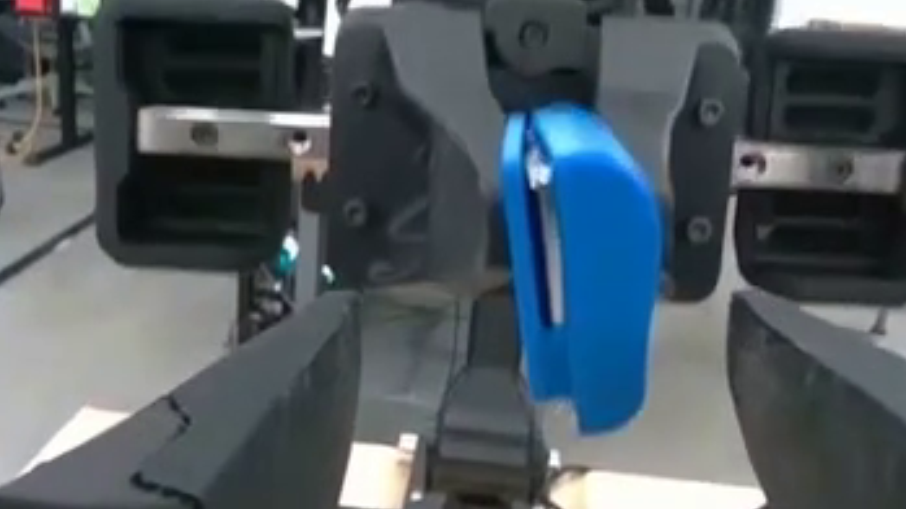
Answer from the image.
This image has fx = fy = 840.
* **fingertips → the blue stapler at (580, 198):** 0.02 metres
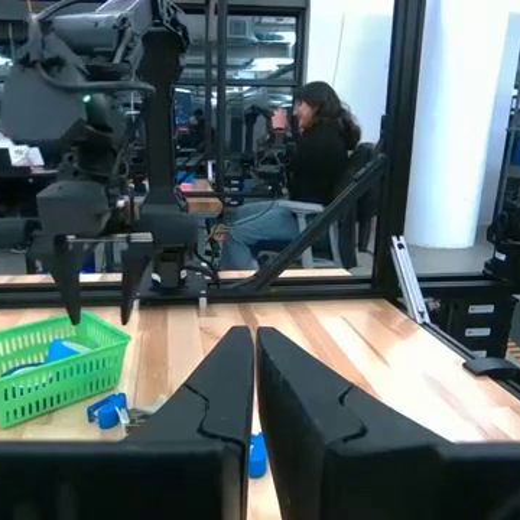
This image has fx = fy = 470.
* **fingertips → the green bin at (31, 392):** 0.39 metres
